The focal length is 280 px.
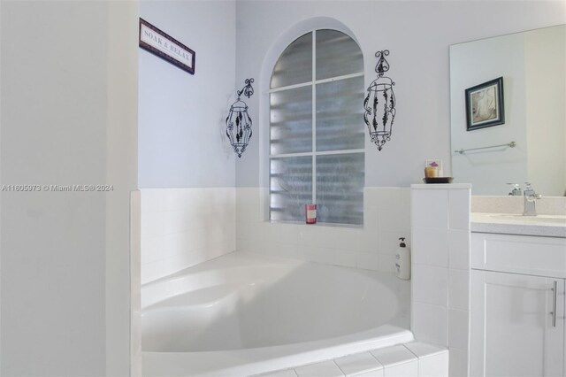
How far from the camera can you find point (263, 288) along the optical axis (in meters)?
1.81

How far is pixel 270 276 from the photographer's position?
1.87m

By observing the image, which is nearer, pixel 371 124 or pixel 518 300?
pixel 518 300

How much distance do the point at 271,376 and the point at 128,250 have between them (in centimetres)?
74

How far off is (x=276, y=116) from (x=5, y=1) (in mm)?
2127

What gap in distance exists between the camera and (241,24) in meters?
2.31

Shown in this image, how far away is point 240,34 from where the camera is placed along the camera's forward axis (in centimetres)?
232

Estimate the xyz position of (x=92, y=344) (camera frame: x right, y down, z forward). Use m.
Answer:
(-0.20, 0.17, 0.30)

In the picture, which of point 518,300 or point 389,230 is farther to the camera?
point 389,230

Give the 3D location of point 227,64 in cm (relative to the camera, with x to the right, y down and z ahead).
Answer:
(-44, -100, 223)

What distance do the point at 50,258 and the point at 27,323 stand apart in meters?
0.06

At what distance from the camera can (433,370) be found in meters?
0.99

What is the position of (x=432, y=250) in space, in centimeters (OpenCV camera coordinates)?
(58, 24, 107)

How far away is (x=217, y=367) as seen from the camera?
85 centimetres

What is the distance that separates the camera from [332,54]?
213 centimetres

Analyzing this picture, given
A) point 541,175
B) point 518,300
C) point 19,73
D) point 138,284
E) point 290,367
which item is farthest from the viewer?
point 541,175

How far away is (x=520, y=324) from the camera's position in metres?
1.06

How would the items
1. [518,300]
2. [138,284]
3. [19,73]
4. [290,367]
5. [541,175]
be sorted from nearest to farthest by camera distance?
[19,73], [138,284], [290,367], [518,300], [541,175]

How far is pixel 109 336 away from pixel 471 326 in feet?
4.30

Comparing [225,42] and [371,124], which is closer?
[371,124]

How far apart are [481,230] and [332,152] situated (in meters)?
1.16

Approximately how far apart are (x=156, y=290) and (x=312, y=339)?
0.92 meters

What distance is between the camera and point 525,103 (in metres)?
1.51
